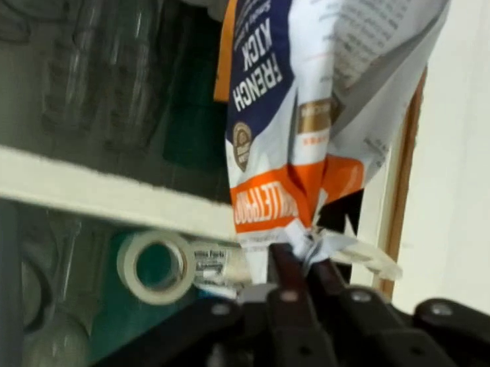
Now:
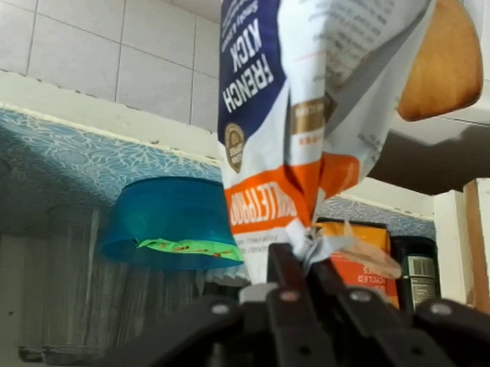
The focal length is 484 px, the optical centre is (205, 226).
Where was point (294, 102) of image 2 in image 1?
moved
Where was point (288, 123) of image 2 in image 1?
moved
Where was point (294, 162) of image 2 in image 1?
moved
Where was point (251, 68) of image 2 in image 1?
moved
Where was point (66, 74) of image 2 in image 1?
out of view
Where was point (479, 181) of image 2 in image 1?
out of view
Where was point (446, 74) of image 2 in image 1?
out of view
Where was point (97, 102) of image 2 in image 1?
out of view
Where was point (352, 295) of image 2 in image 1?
on the gripper
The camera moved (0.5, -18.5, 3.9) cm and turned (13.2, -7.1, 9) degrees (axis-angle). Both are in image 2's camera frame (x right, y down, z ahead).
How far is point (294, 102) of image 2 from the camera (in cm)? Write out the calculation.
In image 1: it moved, so can't triangulate
Depth by eye ≈ 14.7 cm
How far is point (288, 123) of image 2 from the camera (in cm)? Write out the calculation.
In image 1: it moved, so can't triangulate
Depth by eye ≈ 15.1 cm
